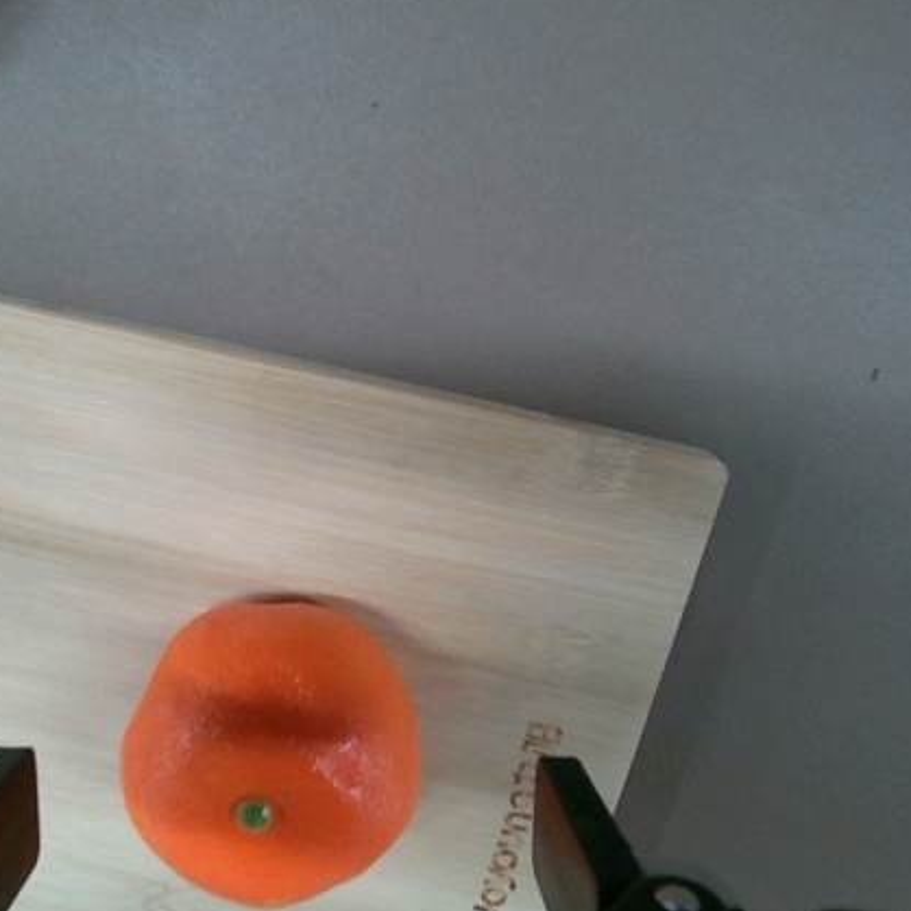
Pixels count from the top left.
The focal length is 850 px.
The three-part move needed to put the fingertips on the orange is 0.5 centimeters left, 0.1 centimeters up and 2.7 centimeters forward.
